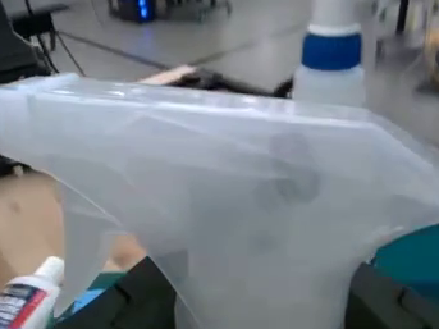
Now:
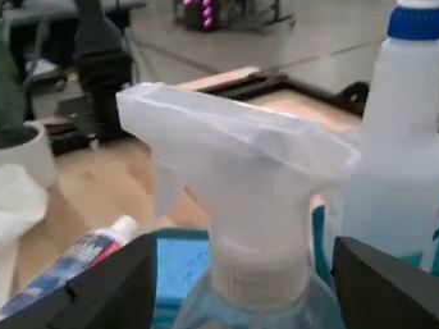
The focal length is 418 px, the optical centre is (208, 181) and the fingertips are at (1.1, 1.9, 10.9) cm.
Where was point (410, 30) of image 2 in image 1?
[324, 58]
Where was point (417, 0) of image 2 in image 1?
[329, 27]
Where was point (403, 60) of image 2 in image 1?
[321, 87]
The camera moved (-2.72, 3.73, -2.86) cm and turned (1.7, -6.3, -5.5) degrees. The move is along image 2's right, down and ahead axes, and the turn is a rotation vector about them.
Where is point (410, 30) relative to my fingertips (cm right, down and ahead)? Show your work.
Match in image 1: (324, 58)
Lens distortion: small
Corrected for the turn = (324, 58) rotated by (-1.7, 6.3, 5.5) degrees = (385, 81)
Shift in y = 81 - 30 = 51 px
Pixels from centre = 81 - 181 = -100 px
Depth = (focal length * move down - pixels from centre * move ahead) / shift = (418 * 3.73 - (-100) * (-2.86)) / 51 = (1559.14 - 286) / 51 = 1273.14 / 51 = 25.0 cm
Right of the camera ~ 12.2 cm
Down from the camera ~ -9.1 cm
Offset = (right, down, depth) - fingertips = (12.2, -9.1, 25.0) - (1.1, 1.9, 10.9) = (11.1, -11.0, 14.1) cm
Between the fingers? no
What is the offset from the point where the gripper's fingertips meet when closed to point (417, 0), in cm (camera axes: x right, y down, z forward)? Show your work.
Match in image 1: (329, 27)
Lens distortion: small
Corrected for the turn = (329, 27) rotated by (-1.7, 6.3, 5.5) degrees = (393, 50)
Shift in y = 50 - 0 = 50 px
Pixels from centre = 50 - 181 = -131 px
Depth = (focal length * move down - pixels from centre * move ahead) / shift = (418 * 3.73 - (-131) * (-2.86)) / 50 = (1559.14 - 374.66) / 50 = 1184.48 / 50 = 23.7 cm
Right of the camera ~ 12.1 cm
Down from the camera ~ -10.3 cm
Offset = (right, down, depth) - fingertips = (12.1, -10.3, 23.7) - (1.1, 1.9, 10.9) = (11.0, -12.2, 12.8) cm
Between the fingers? no
